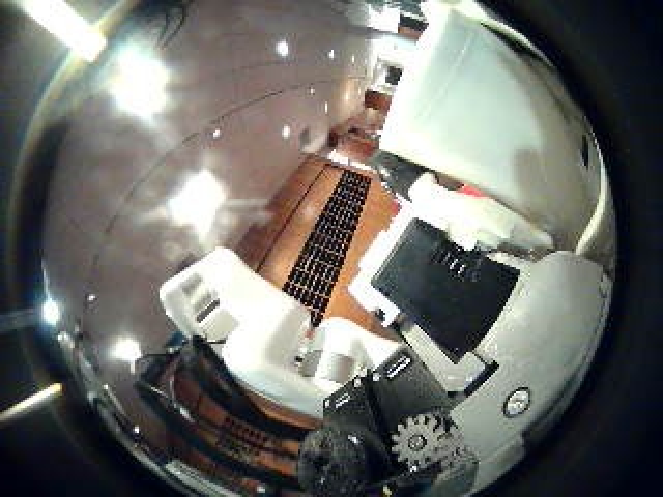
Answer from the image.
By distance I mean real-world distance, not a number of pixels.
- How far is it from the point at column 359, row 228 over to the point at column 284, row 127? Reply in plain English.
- The direct distance between the point at column 359, row 228 and the point at column 284, row 127 works out to 2.78 m.
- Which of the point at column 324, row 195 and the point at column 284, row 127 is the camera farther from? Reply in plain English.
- Depth comparison of the point at column 324, row 195 and the point at column 284, row 127: the farther is the point at column 324, row 195.
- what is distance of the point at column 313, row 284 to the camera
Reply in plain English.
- The point at column 313, row 284 lies at roughly 3.01 m from the camera.
